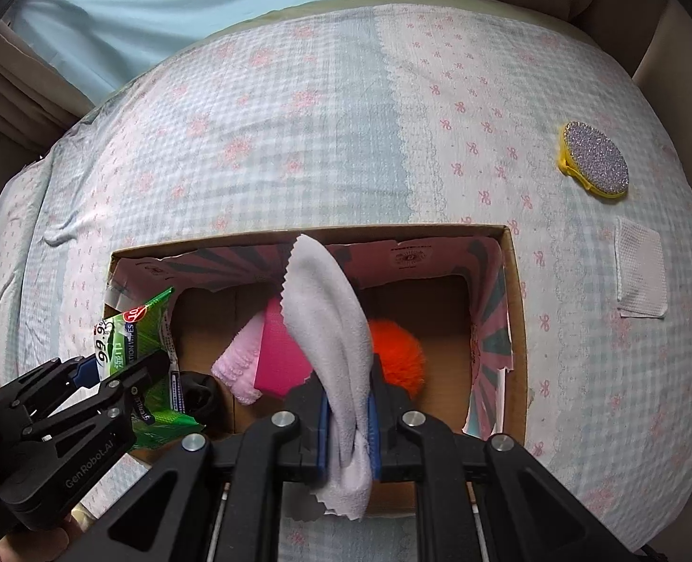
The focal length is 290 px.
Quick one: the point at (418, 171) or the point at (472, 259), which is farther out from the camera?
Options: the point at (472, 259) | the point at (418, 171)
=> the point at (418, 171)
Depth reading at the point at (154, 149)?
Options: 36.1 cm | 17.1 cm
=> 36.1 cm
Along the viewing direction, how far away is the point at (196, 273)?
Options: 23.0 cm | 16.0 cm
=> 23.0 cm
